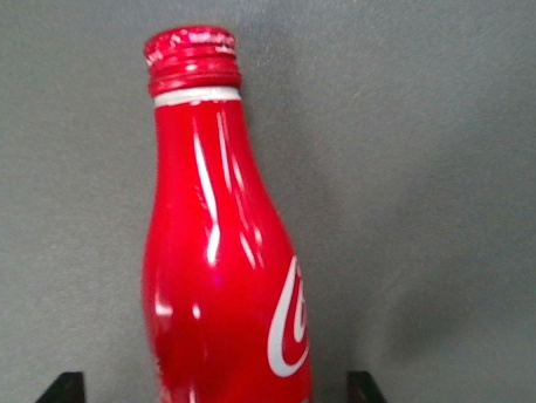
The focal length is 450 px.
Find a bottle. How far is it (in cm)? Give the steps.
Position in the image: (225, 312)
Edge pixels: (143, 278), (296, 261)
Span in pixels = √((296 - 143)² + (278 - 261)²) = 154 px
Real span ≈ 4.6 cm
Depth = focal length · real span / span in pixels = 450 · 4.6 / 154 = 13.4 cm
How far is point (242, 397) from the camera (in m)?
0.125
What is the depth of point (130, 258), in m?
0.169
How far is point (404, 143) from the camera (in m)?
0.153
